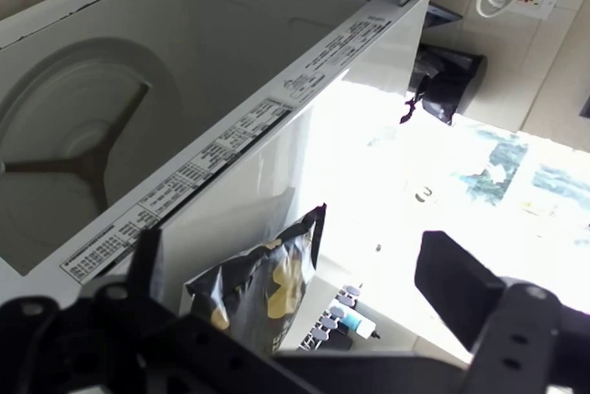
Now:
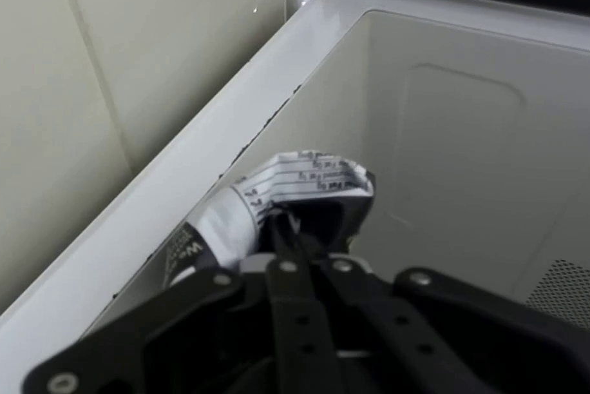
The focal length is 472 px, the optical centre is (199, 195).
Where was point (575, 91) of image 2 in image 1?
[267, 2]
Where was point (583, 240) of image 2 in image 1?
hidden
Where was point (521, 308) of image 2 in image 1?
on the gripper
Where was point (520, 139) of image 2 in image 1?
[256, 39]
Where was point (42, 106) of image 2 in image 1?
out of view
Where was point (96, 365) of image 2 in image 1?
on the gripper
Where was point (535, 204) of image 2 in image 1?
hidden
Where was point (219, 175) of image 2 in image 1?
[70, 11]
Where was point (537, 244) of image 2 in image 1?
hidden
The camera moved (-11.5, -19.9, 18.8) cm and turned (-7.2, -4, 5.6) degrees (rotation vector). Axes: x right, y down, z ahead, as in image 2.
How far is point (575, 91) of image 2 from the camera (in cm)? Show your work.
Match in image 1: (267, 2)
Lens distortion: small
Corrected for the turn = (267, 2) rotated by (7.2, 4, -5.6) degrees = (283, -82)
Parallax in x = 283 − 575 = -292 px
Pixels from centre = 283 − 199 = 84 px
Depth = (focal length × move right − pixels from centre × move ahead) ÷ parallax = (472 × (-11.5) − 84 × 18.8) ÷ (-292) = (-5428 − 1579.2) ÷ (-292) = -7007.2 ÷ (-292) = 24.0 cm
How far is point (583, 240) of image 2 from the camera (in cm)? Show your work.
Match in image 1: hidden, so can't triangulate
Estimated depth ≈ 30.2 cm
